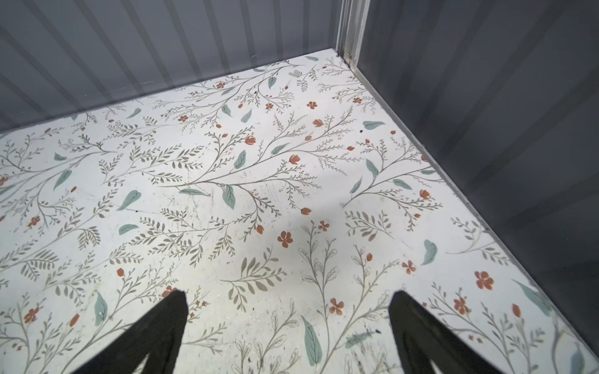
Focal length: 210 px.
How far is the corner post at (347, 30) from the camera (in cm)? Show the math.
Real span: about 5.2 cm
Endpoints: (337, 29), (363, 34)
Apparent span = sqrt((363 - 337)^2 + (34 - 29)^2) = 26 px
Distance = focal length * real span / apparent span = 210 * 5.2 / 26 = 42.0 cm
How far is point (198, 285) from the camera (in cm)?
21.7
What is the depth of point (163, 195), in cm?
27.4
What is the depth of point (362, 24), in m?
0.407
